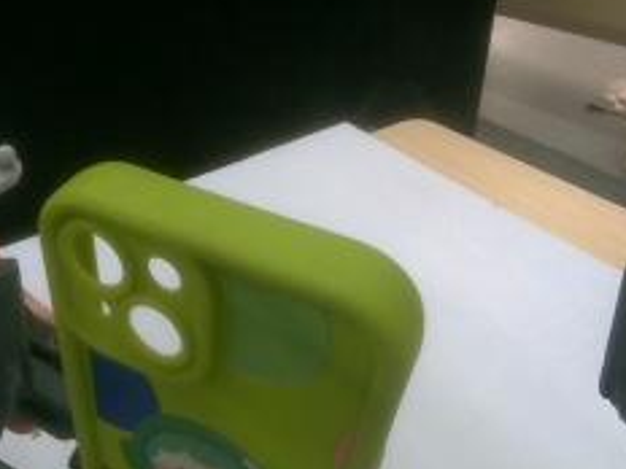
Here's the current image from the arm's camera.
Point x=419, y=82 from point x=381, y=316, distance?
(a) 2.751 m (b) 1.555 m (c) 8.606 m (d) 4.866 m
Answer: (b) 1.555 m
Could you estimate how far point x=236, y=36 is from the camera?
(a) 0.572 m (b) 1.196 m
Answer: (b) 1.196 m
Checking: how far is point x=381, y=316 from my camera right now?
(a) 0.090 m (b) 0.188 m (c) 0.391 m
Answer: (a) 0.090 m
From the camera's point of view, is point x=39, y=411 or point x=298, y=119 farther away?
(a) point x=298, y=119 (b) point x=39, y=411
Answer: (a) point x=298, y=119
How far is point x=608, y=432 from where the picture was taken?
(a) 0.307 m (b) 0.591 m
Answer: (a) 0.307 m
Distance of point x=395, y=9 from the lens?
(a) 0.463 m (b) 1.520 m (c) 0.839 m
Answer: (b) 1.520 m
What's the distance from my viewpoint to point x=419, y=82?
(a) 0.900 m (b) 1.567 m (c) 2.728 m
Answer: (b) 1.567 m
